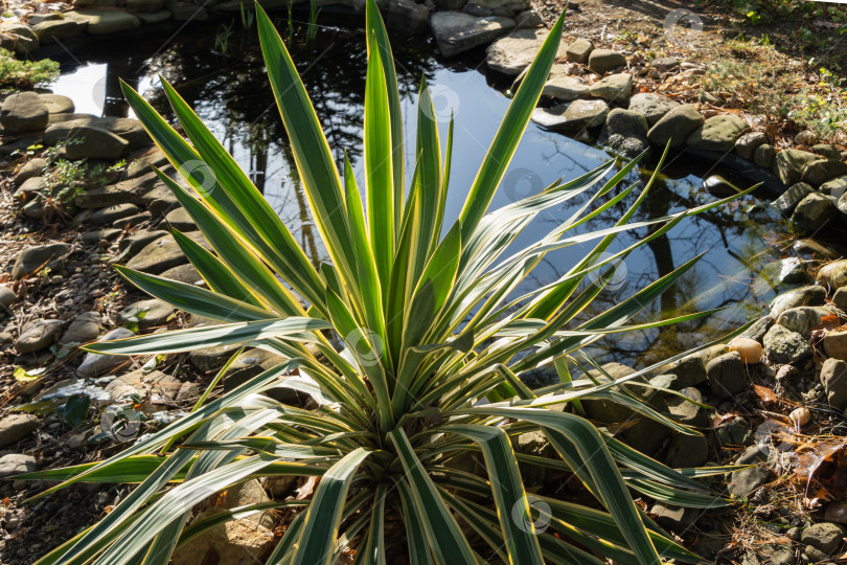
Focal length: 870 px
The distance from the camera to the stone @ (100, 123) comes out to 8 feet.
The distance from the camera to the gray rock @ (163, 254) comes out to 7 feet.
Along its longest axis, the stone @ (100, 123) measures 1 foot.
